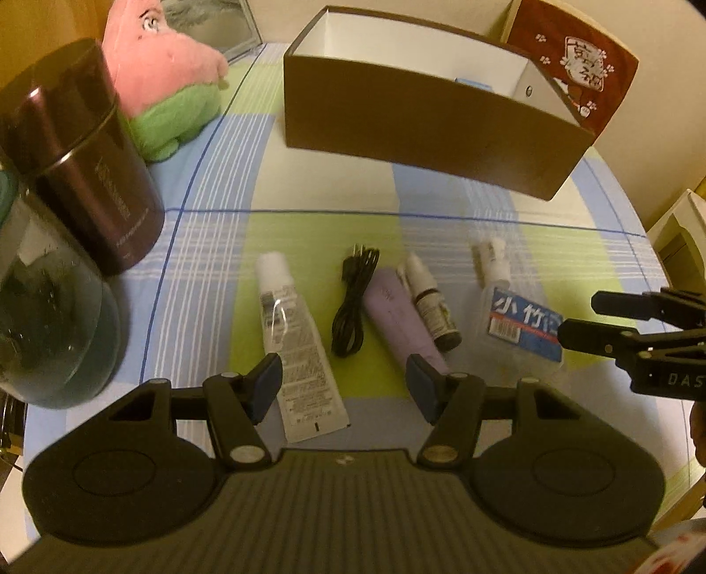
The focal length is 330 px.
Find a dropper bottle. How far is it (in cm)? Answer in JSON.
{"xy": [430, 300], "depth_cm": 25.1}
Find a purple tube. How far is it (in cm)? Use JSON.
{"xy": [401, 309], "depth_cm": 24.7}
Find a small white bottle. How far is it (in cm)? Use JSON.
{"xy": [493, 261], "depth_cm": 27.6}
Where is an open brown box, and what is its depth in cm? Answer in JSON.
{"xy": [419, 123], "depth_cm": 30.3}
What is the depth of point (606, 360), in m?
0.253
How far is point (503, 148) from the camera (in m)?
0.307
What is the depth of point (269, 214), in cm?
30.6
